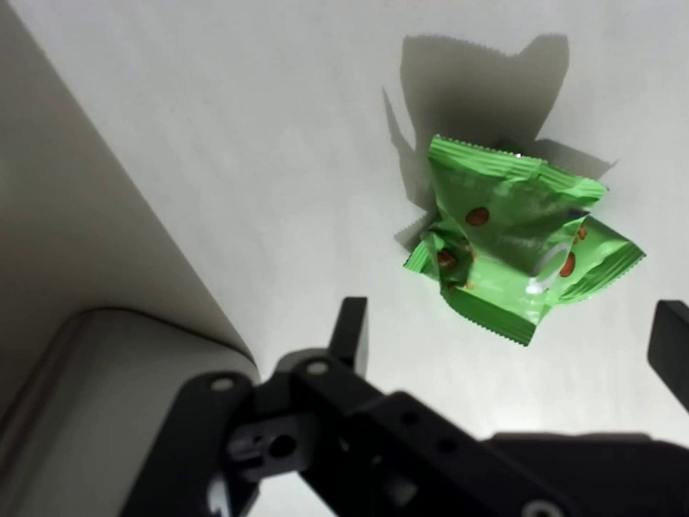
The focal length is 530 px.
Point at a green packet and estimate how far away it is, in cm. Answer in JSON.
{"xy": [509, 259], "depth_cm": 25.6}
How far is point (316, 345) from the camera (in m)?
0.336
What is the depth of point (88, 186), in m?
0.258
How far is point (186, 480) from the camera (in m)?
0.082
